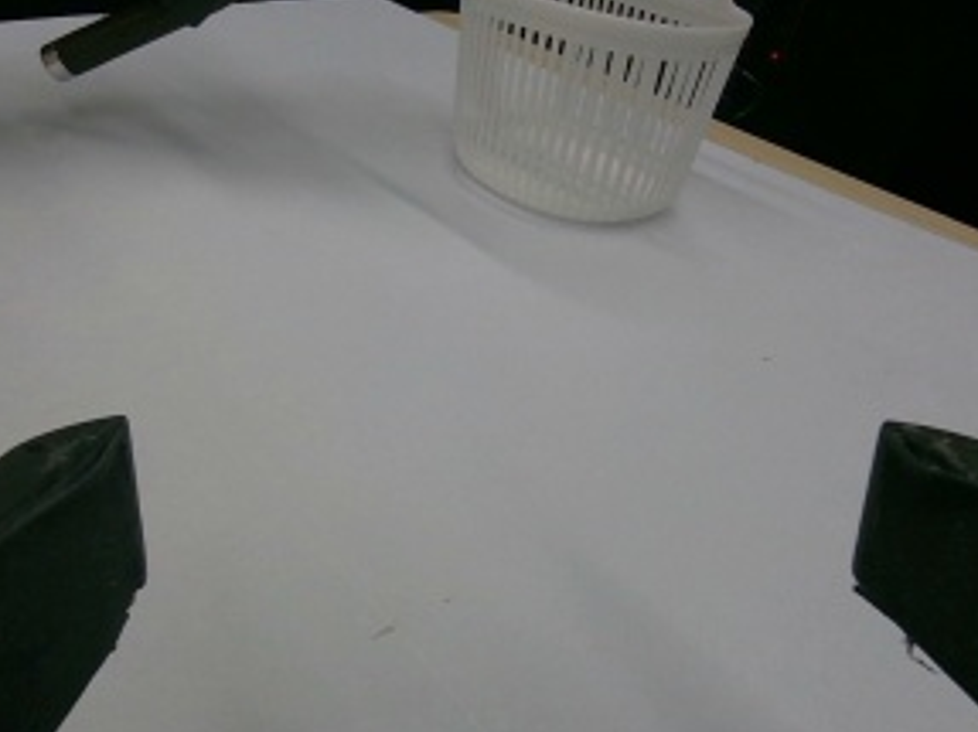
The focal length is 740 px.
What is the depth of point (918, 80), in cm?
143.3
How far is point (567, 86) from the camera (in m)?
0.319
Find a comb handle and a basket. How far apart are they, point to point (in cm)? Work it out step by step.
Comb handle: pixel (124, 32), depth ≈ 36.4 cm
Basket: pixel (601, 90), depth ≈ 31.9 cm
Offset across the image ≈ 23.1 cm
Depth offset = 36.4 - 31.9 = 4.5 cm
Total distance = sqrt(offset across the image^2 + depth offset^2) = sqrt(23.1^2 + 4.5^2) = 23.5 cm
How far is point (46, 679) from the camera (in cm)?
6.5
